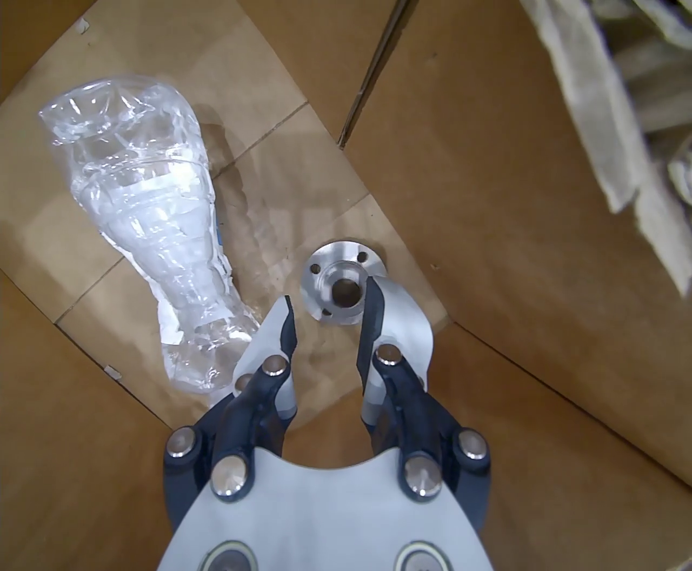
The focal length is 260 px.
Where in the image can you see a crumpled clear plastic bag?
[152,205]

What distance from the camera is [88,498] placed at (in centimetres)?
12.7

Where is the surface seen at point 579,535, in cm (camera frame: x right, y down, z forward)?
(7.7, 8.0, 7.7)

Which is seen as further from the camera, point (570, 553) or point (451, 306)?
point (451, 306)

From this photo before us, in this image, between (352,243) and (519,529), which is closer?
(519,529)

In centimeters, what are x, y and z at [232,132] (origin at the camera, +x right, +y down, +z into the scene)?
(-6.4, -9.1, 14.7)

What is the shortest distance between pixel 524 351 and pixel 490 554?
8.0 cm

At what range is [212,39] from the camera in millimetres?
131

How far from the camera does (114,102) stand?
0.306 ft

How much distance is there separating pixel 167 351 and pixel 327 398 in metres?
0.12

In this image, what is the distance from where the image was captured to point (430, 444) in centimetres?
6.4

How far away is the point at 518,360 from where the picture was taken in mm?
137

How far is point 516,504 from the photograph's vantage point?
96mm

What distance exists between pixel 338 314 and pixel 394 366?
0.10 metres

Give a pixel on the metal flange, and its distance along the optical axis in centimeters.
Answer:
(324, 268), 16.6 centimeters

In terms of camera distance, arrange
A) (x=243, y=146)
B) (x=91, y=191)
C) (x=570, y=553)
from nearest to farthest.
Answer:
(x=570, y=553) → (x=91, y=191) → (x=243, y=146)

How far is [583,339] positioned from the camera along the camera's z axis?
7.6 centimetres

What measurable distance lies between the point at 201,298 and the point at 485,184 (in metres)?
0.12

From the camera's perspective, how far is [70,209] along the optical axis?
14.8 centimetres
